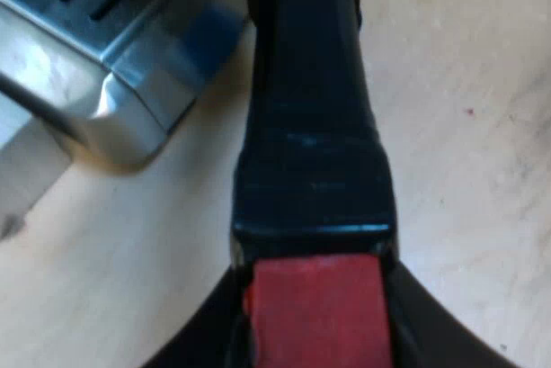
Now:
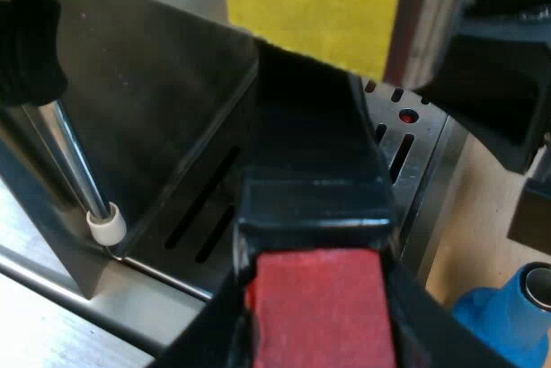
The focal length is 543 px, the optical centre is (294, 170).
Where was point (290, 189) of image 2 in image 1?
moved
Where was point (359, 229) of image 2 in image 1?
moved
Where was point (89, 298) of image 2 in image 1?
out of view
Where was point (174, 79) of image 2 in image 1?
out of view
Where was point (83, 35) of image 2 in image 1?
out of view
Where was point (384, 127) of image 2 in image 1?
out of view
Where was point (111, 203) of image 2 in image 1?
out of view
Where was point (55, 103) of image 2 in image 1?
out of view
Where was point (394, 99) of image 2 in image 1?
out of view
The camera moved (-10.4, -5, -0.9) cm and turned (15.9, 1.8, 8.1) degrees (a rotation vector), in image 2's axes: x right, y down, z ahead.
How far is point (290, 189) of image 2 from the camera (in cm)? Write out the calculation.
Match in image 1: it moved, so can't triangulate
Depth by eye ≈ 8.9 cm
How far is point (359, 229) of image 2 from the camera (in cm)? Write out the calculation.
Match in image 1: it moved, so can't triangulate
Depth by eye ≈ 8.7 cm
